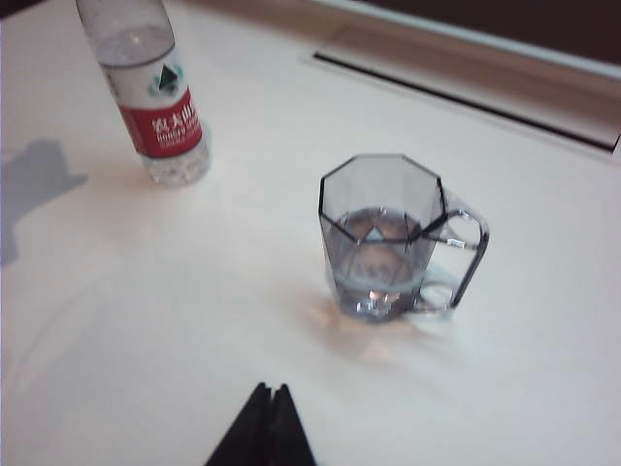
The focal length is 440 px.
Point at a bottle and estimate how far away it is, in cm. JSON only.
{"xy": [128, 31], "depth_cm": 33.4}
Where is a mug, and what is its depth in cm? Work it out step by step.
Pixel: (386, 209)
Opposite edges: (394, 155), (416, 312)
Apparent span = √((416 − 394)² + (312 − 155)²) = 159 px
True span ≈ 11.7 cm
Distance = focal length × true span / apparent span = 440 × 11.7 / 159 = 32.4 cm
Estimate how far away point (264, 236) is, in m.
0.40
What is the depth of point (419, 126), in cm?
48.9
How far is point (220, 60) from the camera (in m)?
0.60
